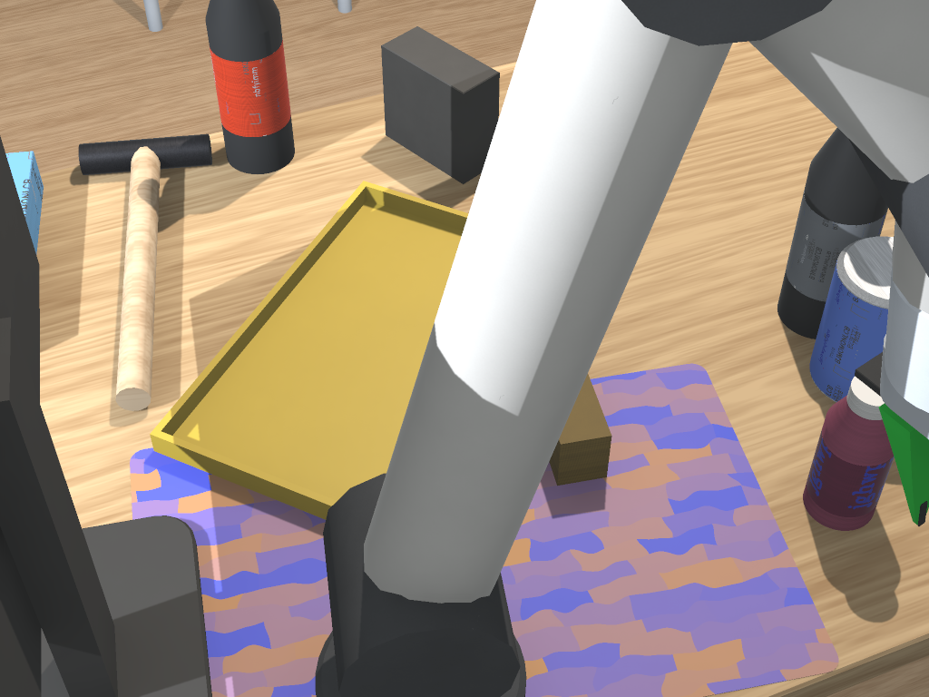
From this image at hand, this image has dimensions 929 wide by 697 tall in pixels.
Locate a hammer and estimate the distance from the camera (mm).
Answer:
(141, 244), 1069 mm

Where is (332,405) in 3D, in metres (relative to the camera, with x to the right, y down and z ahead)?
(-0.096, 0.041, 0.980)

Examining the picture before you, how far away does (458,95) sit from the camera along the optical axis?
1100mm

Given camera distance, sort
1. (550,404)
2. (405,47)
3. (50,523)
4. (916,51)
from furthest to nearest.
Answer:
(405,47), (50,523), (550,404), (916,51)

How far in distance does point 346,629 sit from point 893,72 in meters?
0.39

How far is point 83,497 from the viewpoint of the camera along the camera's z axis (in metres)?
0.93

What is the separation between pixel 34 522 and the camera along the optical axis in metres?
0.67

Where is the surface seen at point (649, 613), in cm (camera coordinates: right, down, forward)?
(11.8, 16.9, 86.1)

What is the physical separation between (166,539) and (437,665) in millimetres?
270

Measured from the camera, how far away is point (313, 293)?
106.2 cm

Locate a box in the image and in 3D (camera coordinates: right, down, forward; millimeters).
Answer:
[439, 103], at (-21, -205, 1124)

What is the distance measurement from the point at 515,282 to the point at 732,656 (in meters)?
0.40

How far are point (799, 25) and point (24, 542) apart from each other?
17.84 inches

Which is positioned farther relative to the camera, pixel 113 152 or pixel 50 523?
pixel 113 152

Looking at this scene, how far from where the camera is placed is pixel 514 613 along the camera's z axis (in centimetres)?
86.1

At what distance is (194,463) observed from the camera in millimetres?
940

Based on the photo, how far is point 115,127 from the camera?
2465mm

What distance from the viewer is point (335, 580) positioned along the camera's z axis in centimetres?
72.1

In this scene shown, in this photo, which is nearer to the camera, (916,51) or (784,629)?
(916,51)
